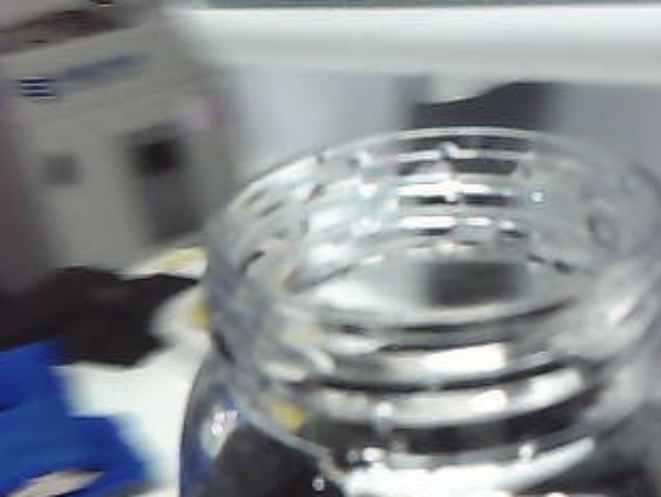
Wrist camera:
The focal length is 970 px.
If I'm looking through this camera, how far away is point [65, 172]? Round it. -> about 64in
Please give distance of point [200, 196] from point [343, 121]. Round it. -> about 62in
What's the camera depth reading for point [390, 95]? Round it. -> about 9in
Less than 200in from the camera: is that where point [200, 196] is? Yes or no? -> yes
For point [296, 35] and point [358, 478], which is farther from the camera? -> point [296, 35]
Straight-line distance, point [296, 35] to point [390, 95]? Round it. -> about 1in
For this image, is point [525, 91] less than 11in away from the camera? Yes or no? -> yes
